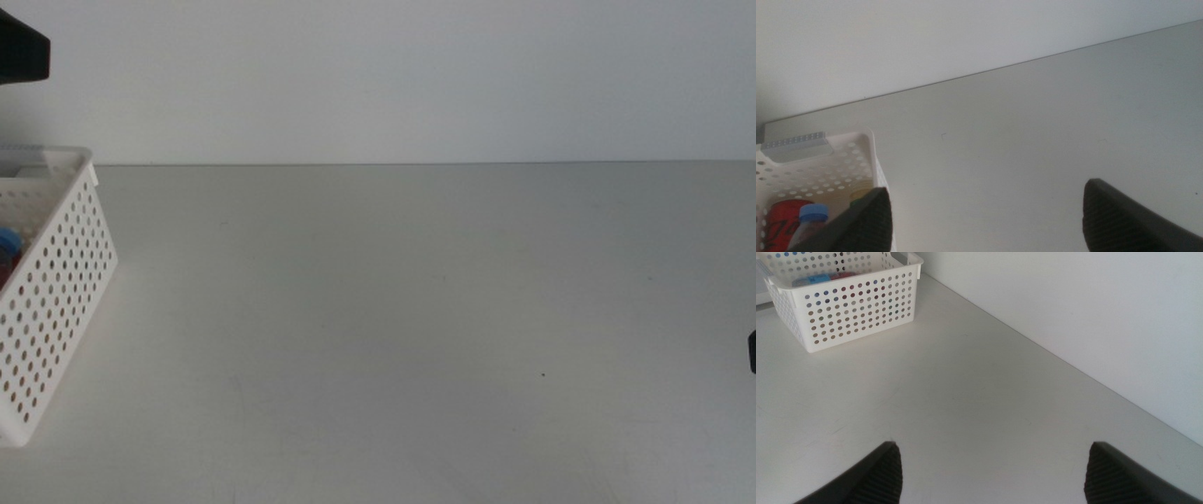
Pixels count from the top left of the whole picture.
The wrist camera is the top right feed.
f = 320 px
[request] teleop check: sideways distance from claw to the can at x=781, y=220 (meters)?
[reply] Left 0.261 m
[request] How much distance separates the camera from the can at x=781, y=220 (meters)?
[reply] 0.413 m
